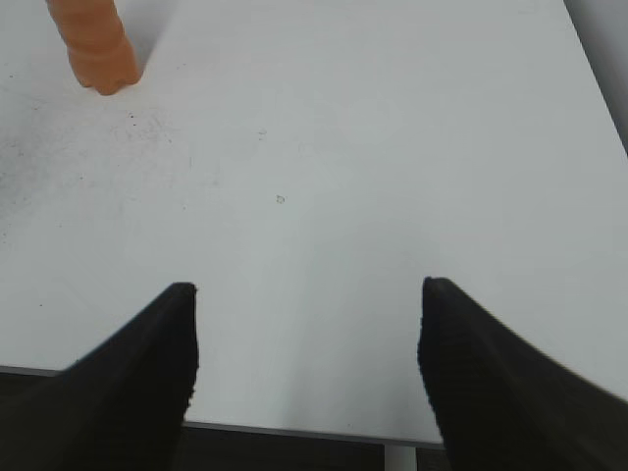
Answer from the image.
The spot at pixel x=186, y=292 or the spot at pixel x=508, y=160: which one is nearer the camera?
spot at pixel x=186, y=292

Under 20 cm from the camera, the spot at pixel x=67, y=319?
Nope.

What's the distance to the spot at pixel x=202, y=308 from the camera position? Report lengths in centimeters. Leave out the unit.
35.3

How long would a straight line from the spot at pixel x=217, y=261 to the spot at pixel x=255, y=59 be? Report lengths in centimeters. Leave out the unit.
25.4

